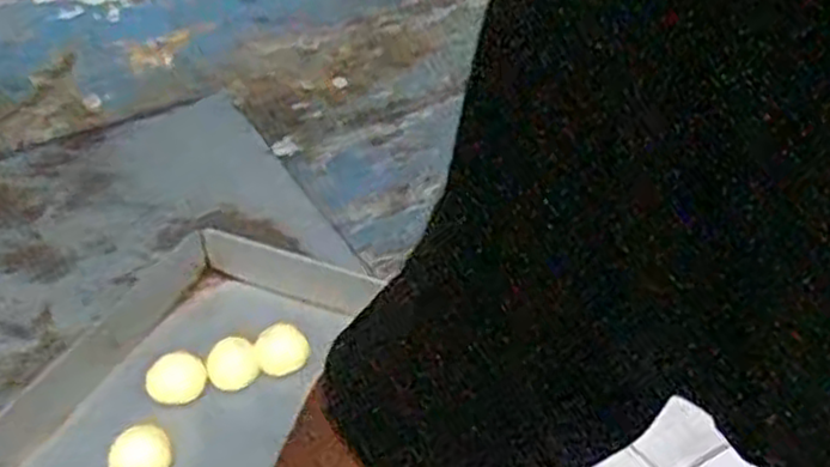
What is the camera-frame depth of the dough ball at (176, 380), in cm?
81.3
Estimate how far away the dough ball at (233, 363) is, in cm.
83.0
